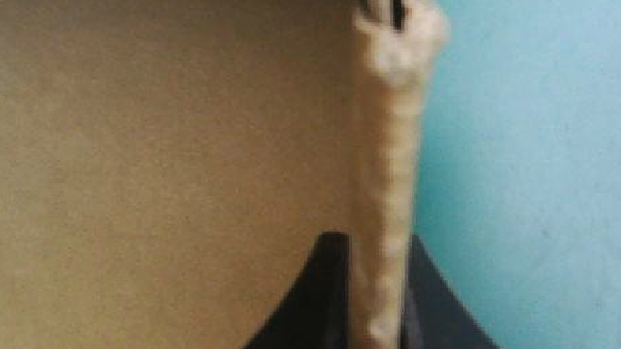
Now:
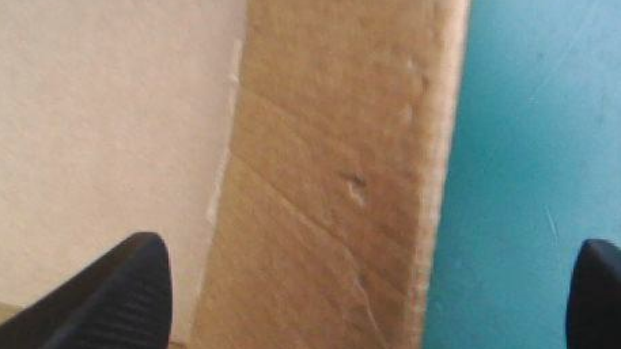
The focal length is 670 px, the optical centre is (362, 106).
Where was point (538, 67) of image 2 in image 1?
[543, 240]
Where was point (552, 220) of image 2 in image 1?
out of view
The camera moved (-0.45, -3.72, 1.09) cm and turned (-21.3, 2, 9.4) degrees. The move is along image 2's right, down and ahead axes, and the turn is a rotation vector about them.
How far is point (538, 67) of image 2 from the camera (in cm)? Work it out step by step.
Same point in image 1: (543, 240)
Lens distortion: small
With the camera's turn undone = (543, 240) rotated by (21.3, -2, -9.4) degrees = (517, -41)
Parallax in y = -41 - 67 = -108 px
Pixels from centre = -41 - 106 = -147 px
Depth = (focal length * move down - pixels from centre * move ahead) / parallax = (670 * (-3.72) - (-147) * 1.09) / (-108) = (-2492.4 - (-160.23)) / (-108) = -2332.17 / (-108) = 21.6 cm
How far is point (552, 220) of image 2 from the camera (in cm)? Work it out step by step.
Same point in image 1: out of view, so can't triangulate
Depth ~ 22.0 cm
